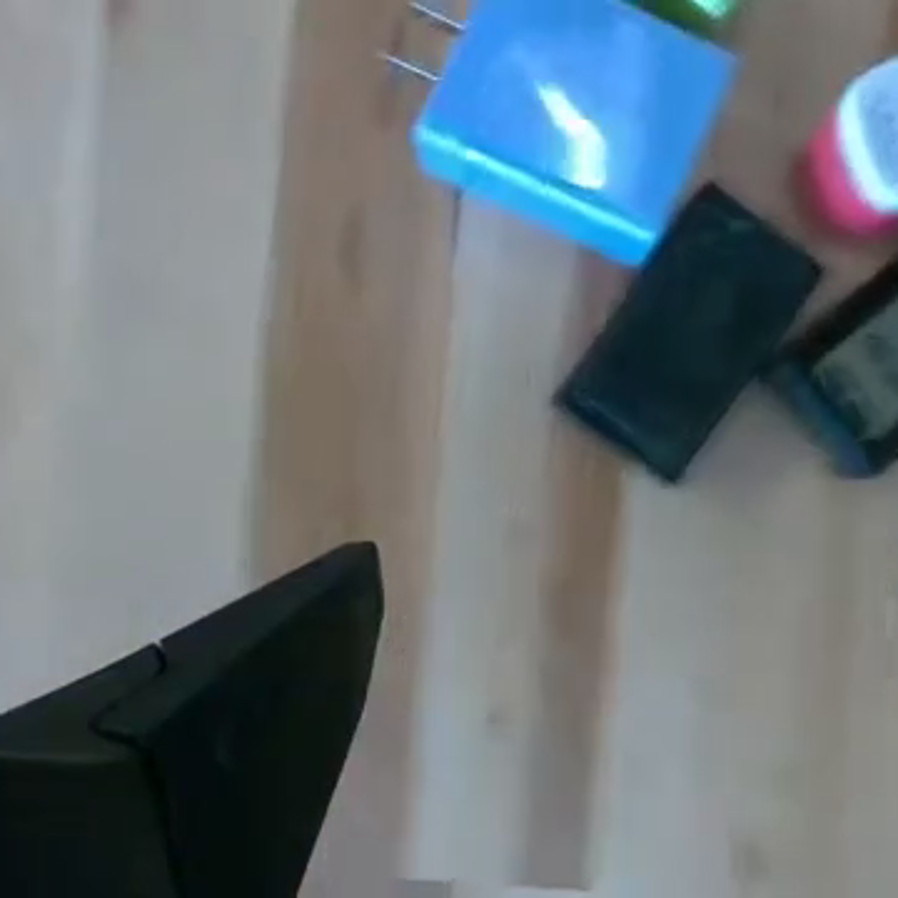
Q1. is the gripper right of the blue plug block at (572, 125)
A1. yes

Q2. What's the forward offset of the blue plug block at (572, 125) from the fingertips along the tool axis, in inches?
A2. approx. 3.3 in

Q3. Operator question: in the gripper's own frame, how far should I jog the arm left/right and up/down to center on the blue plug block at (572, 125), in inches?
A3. 0.4 in left, 2.5 in up

